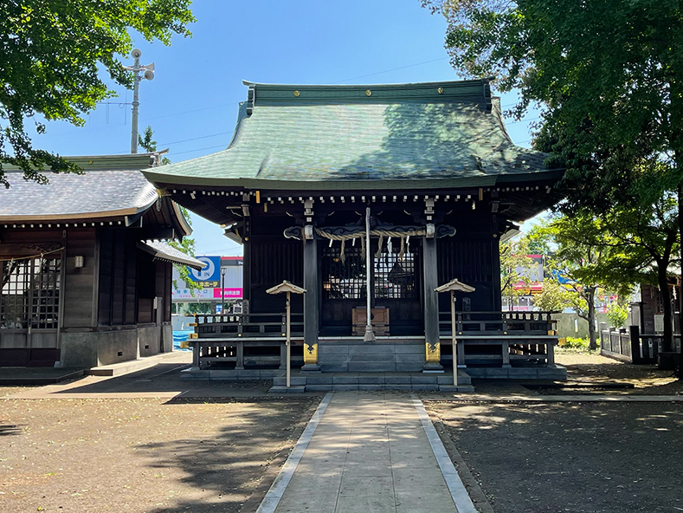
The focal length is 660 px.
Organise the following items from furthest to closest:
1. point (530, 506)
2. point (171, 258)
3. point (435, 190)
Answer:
point (171, 258) > point (435, 190) > point (530, 506)

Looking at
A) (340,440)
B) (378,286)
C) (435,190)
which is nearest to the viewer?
(340,440)

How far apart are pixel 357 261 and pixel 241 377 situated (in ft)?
14.6

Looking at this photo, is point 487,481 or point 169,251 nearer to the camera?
point 487,481

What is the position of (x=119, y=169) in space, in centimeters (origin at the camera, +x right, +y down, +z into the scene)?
(-778, -308, 2343)

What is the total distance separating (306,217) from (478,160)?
4776 millimetres

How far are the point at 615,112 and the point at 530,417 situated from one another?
210 inches

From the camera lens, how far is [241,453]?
8.59m

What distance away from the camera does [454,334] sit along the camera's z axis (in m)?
14.5

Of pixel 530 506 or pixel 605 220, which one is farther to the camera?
pixel 605 220

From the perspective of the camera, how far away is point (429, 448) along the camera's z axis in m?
8.48

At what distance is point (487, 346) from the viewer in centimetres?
1737

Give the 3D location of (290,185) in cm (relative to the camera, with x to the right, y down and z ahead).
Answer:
(-117, -166, 1531)

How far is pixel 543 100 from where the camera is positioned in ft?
47.7

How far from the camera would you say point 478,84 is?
21.6 metres

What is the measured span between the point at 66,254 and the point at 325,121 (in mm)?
8676

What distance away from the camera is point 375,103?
73.0ft

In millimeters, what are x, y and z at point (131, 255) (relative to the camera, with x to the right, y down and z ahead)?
(-6894, -64, 22030)

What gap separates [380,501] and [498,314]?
1115 cm

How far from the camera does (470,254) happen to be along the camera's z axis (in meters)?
18.0

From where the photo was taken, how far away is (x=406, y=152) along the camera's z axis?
18.3 m

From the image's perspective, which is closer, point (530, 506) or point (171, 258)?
point (530, 506)

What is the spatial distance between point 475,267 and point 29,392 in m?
11.3
